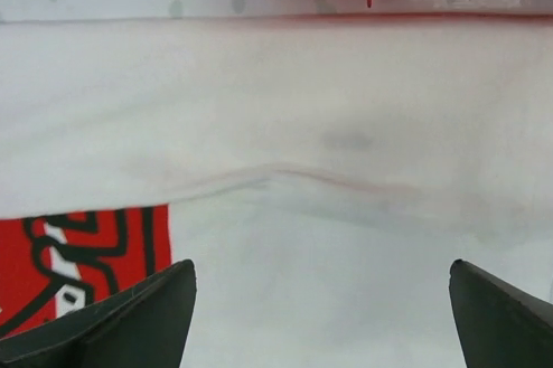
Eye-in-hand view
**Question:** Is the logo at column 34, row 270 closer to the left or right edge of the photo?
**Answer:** left

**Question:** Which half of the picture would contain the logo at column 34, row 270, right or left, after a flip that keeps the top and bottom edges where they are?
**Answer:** right

